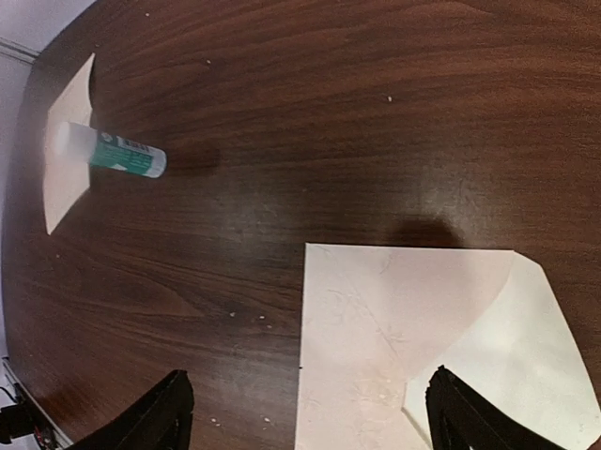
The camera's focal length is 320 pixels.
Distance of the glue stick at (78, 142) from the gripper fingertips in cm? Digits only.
18.9

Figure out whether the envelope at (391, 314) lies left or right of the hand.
right

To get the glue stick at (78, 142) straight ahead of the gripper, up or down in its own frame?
up

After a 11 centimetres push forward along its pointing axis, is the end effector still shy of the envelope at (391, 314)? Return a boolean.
False

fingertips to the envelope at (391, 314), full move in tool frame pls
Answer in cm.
right by 4.4, then down by 2.3, then forward by 6.6

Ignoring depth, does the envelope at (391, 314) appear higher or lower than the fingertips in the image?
Higher

